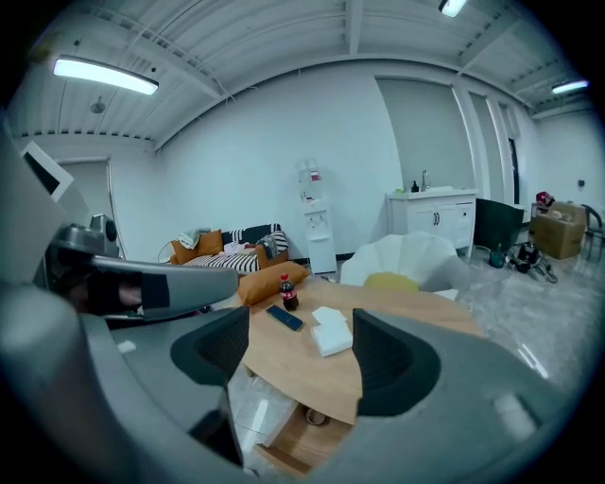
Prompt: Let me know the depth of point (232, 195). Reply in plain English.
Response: Along the camera's viewing axis, point (232, 195) is 6.2 feet out.

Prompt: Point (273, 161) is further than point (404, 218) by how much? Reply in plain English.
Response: From the camera, point (273, 161) is more distant than point (404, 218) by 1.5 feet.

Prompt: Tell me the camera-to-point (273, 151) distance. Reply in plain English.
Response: From the viewpoint of this photo, point (273, 151) is 5.3 feet away.

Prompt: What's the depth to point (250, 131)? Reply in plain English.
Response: Relative to the camera, point (250, 131) sits at a depth of 5.2 feet.

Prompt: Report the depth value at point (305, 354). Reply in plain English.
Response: Point (305, 354) is at a depth of 1.1 feet.

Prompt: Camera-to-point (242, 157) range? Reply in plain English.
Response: The z-distance from the camera to point (242, 157) is 5.6 feet.

